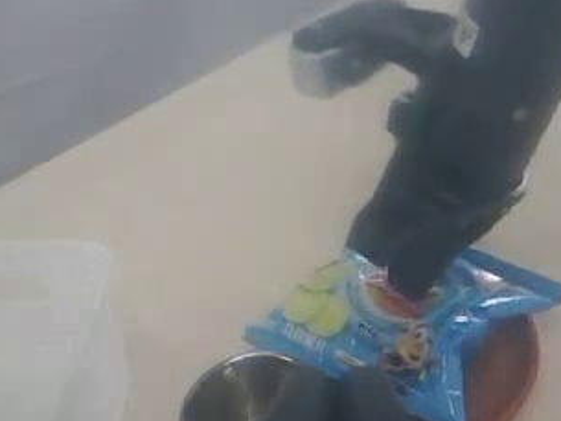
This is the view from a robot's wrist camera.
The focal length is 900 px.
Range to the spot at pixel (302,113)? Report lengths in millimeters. Around 714 millimeters.
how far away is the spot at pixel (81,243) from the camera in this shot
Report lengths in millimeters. I'd estimate 514 millimeters.
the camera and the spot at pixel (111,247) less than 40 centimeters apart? No.
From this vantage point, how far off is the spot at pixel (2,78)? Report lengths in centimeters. I'd estimate 90.5 centimeters.
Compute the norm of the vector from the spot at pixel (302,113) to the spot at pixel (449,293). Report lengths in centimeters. Roughly 25.3 centimeters in a straight line.
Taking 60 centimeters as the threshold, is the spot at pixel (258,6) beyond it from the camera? Yes.
